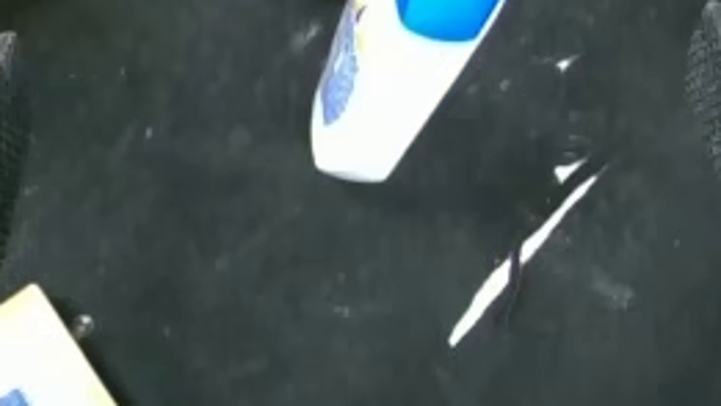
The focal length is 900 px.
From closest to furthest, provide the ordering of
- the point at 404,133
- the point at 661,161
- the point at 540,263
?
the point at 404,133 → the point at 540,263 → the point at 661,161

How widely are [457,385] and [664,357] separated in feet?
0.258

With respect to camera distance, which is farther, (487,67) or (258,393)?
(487,67)

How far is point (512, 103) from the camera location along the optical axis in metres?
0.360

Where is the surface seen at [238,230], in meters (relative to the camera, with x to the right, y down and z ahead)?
(-0.044, 0.009, 0.324)

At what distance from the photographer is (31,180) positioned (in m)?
0.314

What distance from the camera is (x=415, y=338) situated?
1.068 ft

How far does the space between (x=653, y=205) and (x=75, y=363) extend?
22.2 centimetres

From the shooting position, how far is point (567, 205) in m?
0.352

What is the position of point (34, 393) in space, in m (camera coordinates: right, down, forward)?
(-0.101, 0.059, 0.279)

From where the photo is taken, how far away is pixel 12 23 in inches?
12.94

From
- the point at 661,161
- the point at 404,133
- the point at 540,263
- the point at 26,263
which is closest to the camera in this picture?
the point at 404,133

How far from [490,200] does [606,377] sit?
7.4 centimetres

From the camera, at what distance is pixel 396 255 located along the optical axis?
33.3cm

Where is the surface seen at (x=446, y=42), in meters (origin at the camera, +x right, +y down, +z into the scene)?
(0.021, -0.039, 0.218)

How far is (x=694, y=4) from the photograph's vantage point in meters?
0.391

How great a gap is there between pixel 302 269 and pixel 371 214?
3.3 cm

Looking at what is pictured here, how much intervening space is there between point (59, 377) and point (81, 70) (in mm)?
115

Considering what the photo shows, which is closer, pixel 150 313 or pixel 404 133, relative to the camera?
pixel 404 133

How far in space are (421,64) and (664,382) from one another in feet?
0.568

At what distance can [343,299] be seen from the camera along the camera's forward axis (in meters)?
0.324

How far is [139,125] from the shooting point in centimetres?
32.7
